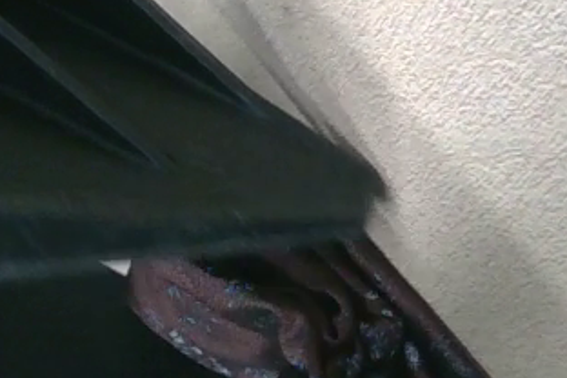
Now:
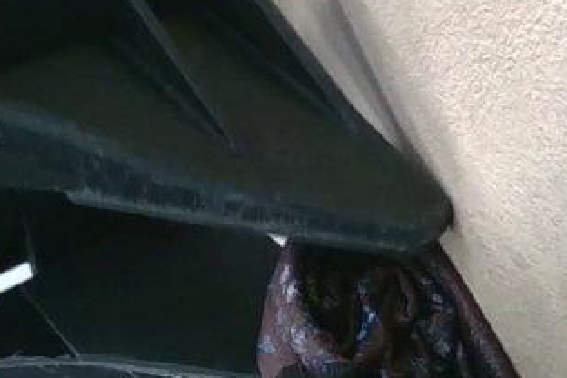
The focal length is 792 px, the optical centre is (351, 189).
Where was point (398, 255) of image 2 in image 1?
moved
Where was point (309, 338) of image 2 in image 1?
moved
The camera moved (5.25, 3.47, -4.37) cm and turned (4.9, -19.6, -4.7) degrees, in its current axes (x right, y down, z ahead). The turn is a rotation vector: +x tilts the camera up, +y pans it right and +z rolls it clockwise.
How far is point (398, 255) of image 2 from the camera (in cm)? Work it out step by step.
Match in image 1: it moved, so can't triangulate
Estimated depth: about 14.0 cm
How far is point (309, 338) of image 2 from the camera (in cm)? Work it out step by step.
Match in image 1: it moved, so can't triangulate
Estimated depth: about 13.4 cm
